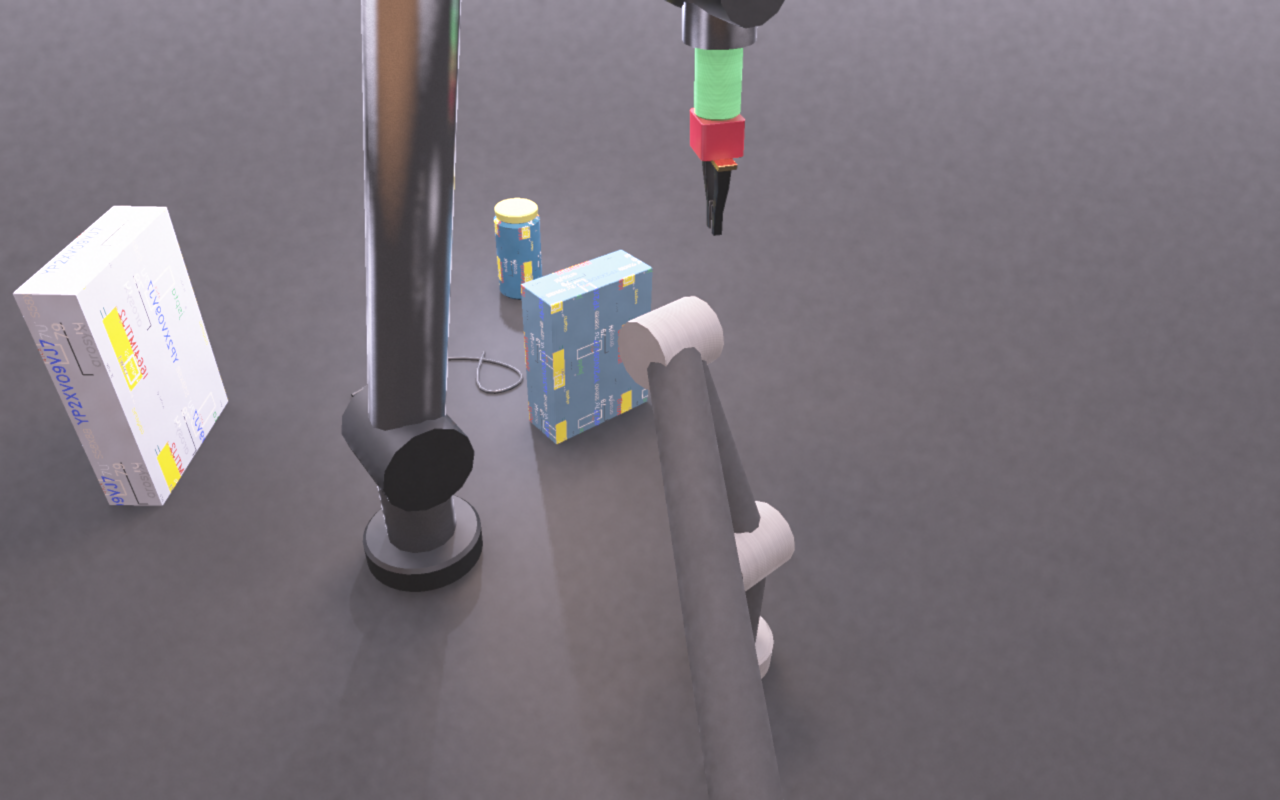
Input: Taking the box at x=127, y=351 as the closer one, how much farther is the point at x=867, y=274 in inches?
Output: 23
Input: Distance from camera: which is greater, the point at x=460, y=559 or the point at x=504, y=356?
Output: point at x=504, y=356
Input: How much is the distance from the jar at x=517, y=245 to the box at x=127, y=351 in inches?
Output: 23
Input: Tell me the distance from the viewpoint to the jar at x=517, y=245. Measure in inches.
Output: 53
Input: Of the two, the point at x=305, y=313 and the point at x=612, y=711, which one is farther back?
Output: point at x=305, y=313
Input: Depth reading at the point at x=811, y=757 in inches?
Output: 31
